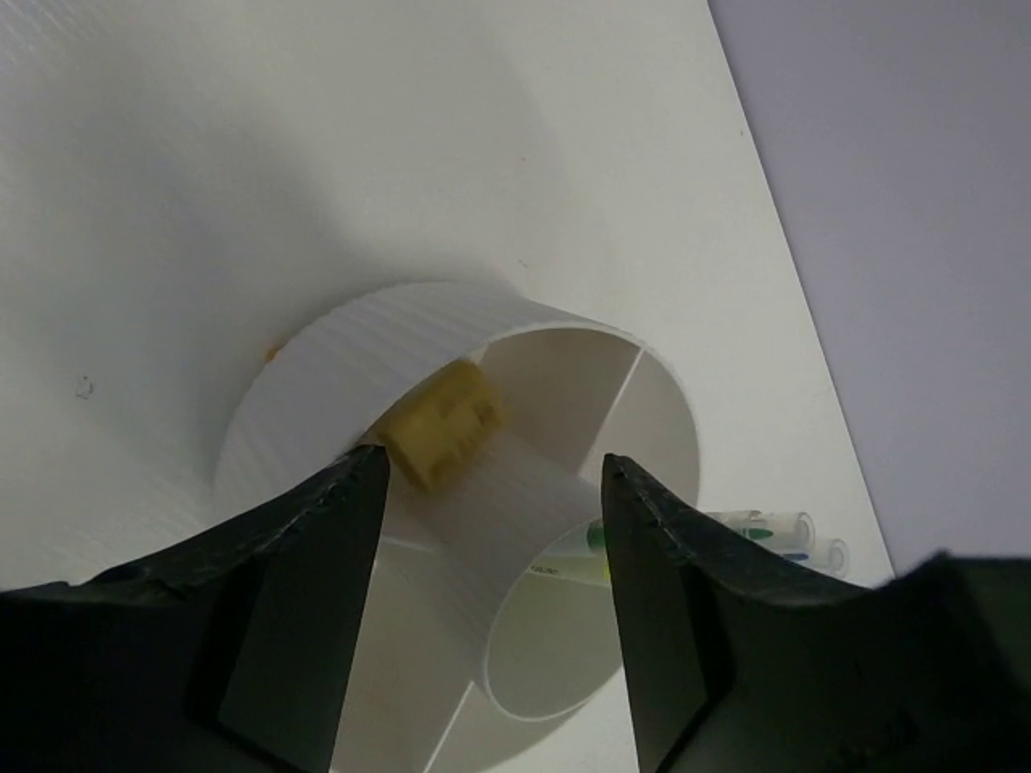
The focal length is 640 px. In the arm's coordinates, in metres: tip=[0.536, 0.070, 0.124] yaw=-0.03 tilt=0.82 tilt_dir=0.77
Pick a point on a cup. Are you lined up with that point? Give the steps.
Cup: pixel (321, 403)
Where the gripper would land if it went straight down: (325, 360)
Gap right in the picture ≈ -0.026 m
Gap up in the picture ≈ 0.010 m (measured parallel to the ground, though from here the point appears below the landing spot)
Picture right, in the arm's axes = (cos(yaw), sin(yaw)) = (cos(-0.03), sin(-0.03)) = (1.000, -0.030)
Picture up, in the arm's axes = (-sin(yaw), cos(yaw)) = (0.030, 1.000)
Move = gap right × picture right + gap up × picture up = -0.026 × (1.000, -0.030) + 0.010 × (0.030, 1.000) = (-0.026, 0.011) m
New position = tip + move = (0.536, 0.070) + (-0.026, 0.011) = (0.510, 0.081) m
Distance to move = √((-0.026)² + 0.011²) = 0.028 m
Lined up (within 0.02 m)? 0.028 ≥ 0.02, so no
